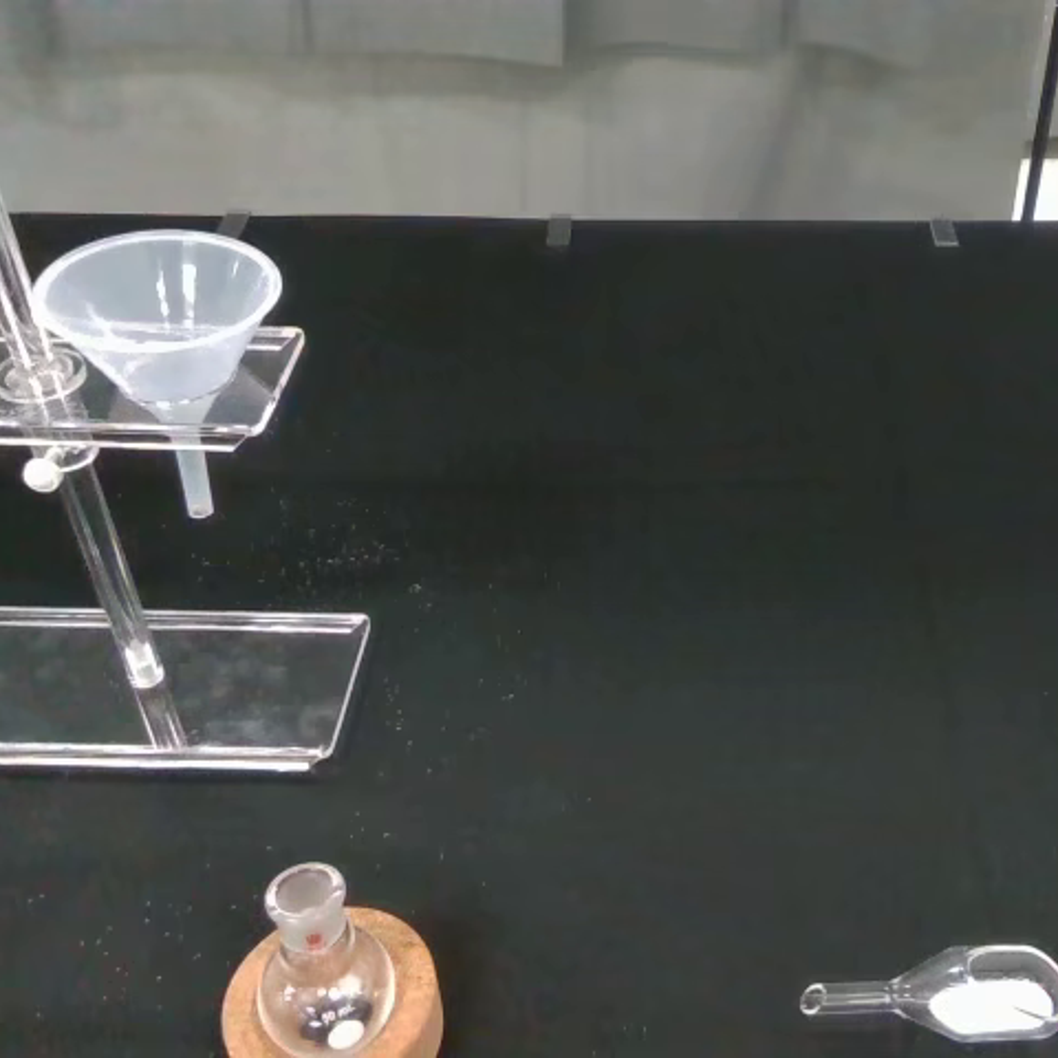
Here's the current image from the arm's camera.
Q1. In this image, is the funnel narrower than 13 centimeters? Format: JSON
A1. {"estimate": true}

